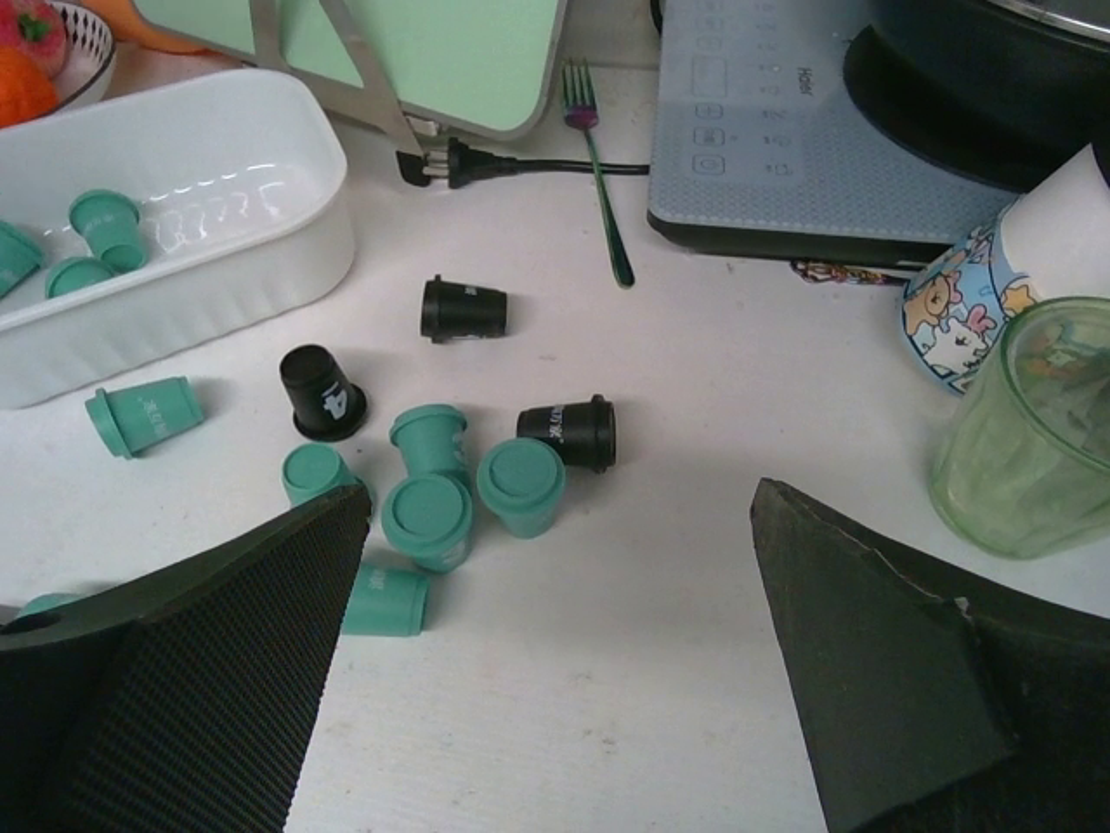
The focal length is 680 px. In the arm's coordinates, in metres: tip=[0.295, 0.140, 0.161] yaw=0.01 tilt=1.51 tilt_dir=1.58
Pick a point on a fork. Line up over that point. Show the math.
Fork: at (580, 103)
Going straight down, the gripper lands at: (566, 691)
Error right in the image ≈ 0.015 m
Error up in the image ≈ 0.393 m
Image right, in the arm's axes = (cos(yaw), sin(yaw)) = (cos(0.01), sin(0.01)) = (1.000, 0.010)
Image up, in the arm's axes = (-sin(yaw), cos(yaw)) = (-0.010, 1.000)
Move = error right * image right + error up * image up = 0.015 * (1.000, 0.010) + 0.393 * (-0.010, 1.000) = (0.011, 0.393) m
Target = tip + move = (0.295, 0.140) + (0.011, 0.393) = (0.306, 0.533) m
Length of the move = sqrt(0.011^2 + 0.393^2) = 0.393 m
Lined up before the move (within 0.02 m)? 0.393 >= 0.02, so no
